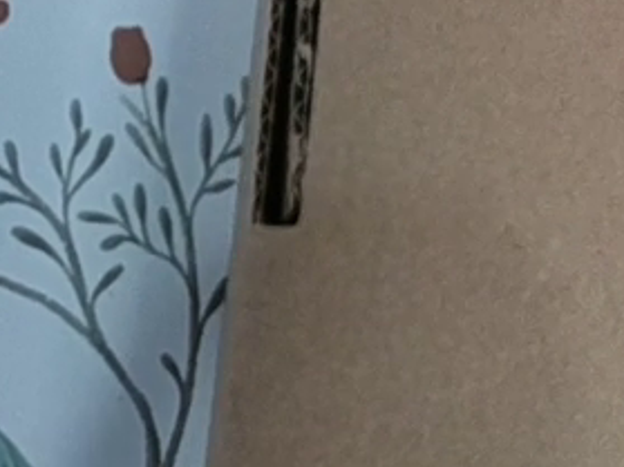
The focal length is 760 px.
Find out if the spot at (273, 170) is farther than 0.05 m from the camera
Answer:
yes
Say whether the spot at (57, 342) sits closer to the lens than the spot at (486, 139) does.
Answer:
no
Distance of the spot at (473, 407) relative to the spot at (486, 139)?
Answer:
roughly 0.026 m
